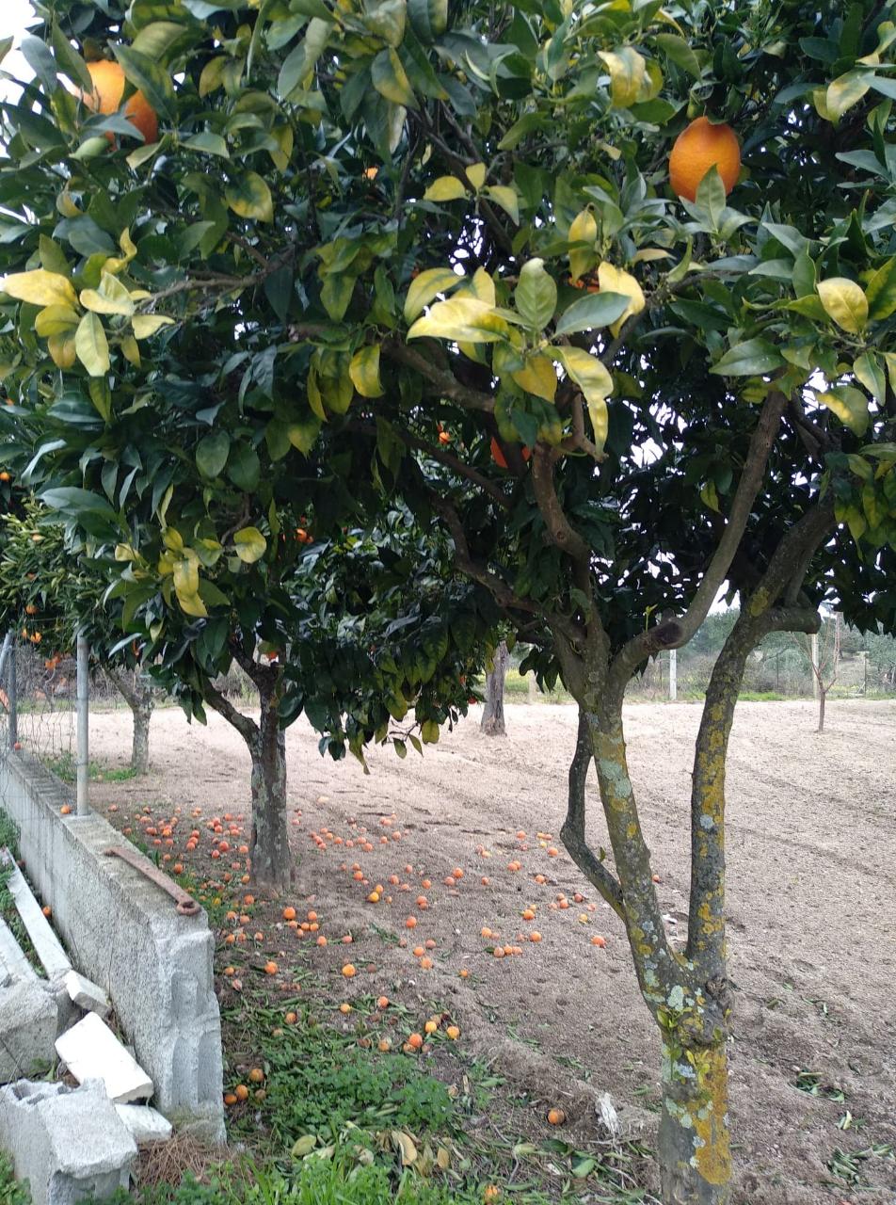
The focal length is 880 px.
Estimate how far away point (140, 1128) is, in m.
2.715
